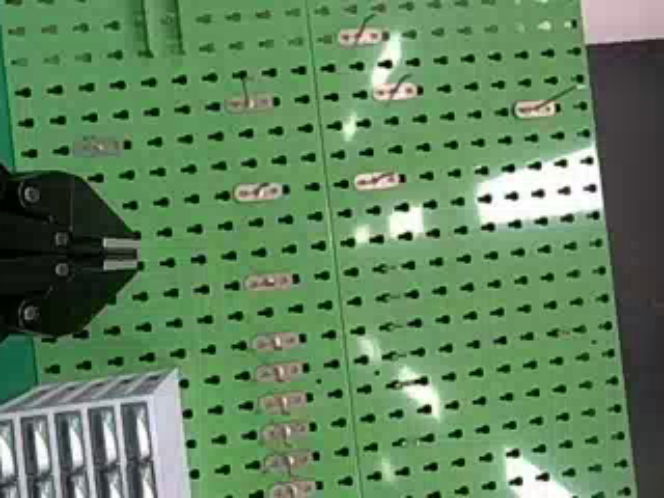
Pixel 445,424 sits 77.0 cm from the camera.
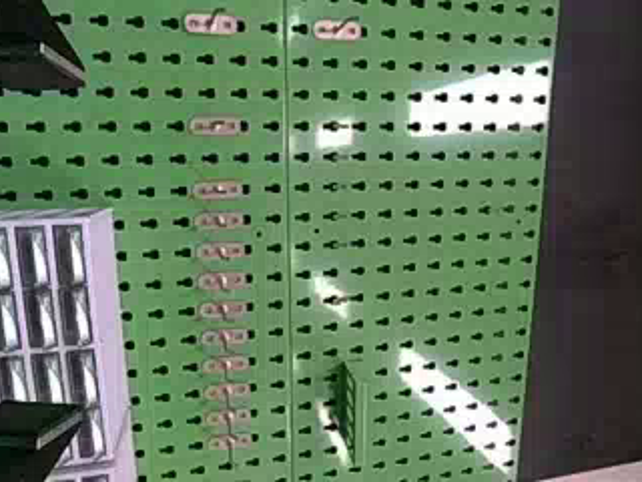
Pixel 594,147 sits 94.0 cm from the camera.
